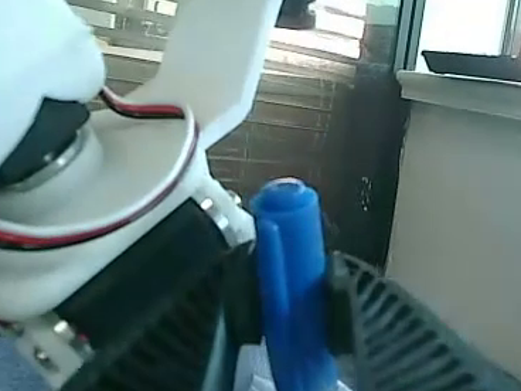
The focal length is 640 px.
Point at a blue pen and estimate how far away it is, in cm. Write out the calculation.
Location: (286, 204)
Endpoints: (264, 335), (325, 328)
Size in the image = sqrt((325 - 264)^2 + (335 - 328)^2) = 61 px
Physical size: about 1.1 cm
Distance from the camera = focal length * physical size / size in the image = 640 * 1.1 / 61 = 11.5 cm
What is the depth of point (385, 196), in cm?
75.6
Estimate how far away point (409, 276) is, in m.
0.723
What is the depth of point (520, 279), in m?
0.591
